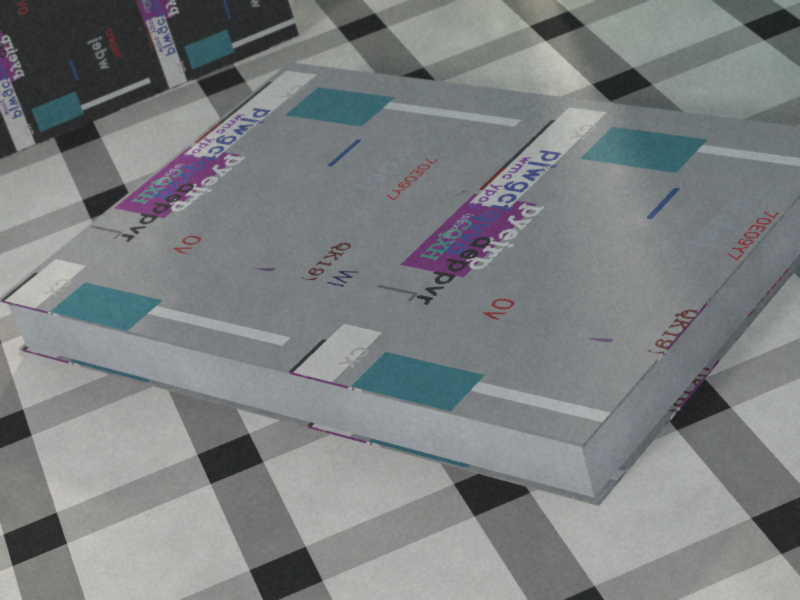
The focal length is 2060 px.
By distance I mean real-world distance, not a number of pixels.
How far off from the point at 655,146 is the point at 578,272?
0.218 ft

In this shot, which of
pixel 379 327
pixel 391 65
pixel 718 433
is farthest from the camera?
pixel 391 65

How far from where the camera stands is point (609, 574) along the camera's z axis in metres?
0.50

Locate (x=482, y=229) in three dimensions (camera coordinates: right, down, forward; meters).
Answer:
(0.024, -0.021, 0.610)

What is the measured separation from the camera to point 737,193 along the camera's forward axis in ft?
1.94

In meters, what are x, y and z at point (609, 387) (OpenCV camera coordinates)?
(0.054, 0.023, 0.531)

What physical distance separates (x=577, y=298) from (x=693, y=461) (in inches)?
2.46

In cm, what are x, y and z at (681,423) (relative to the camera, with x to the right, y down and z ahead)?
(7.4, 3.3, 54.5)

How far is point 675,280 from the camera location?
1.849 feet

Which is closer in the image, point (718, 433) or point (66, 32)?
point (718, 433)

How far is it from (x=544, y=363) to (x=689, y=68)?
193 mm

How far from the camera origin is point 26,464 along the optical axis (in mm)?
605

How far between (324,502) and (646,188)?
0.14 meters

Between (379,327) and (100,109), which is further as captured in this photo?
(100,109)

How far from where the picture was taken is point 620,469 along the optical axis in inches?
21.00

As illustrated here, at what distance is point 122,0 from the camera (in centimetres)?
76.7

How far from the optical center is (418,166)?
2.137 feet

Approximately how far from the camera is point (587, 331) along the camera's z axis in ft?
1.82

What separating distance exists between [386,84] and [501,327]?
16.3 centimetres

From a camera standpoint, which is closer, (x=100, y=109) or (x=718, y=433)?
(x=718, y=433)

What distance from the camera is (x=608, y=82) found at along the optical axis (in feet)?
2.33

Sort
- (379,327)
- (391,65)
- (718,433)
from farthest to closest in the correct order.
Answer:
1. (391,65)
2. (379,327)
3. (718,433)

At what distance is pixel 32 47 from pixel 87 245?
0.13 meters
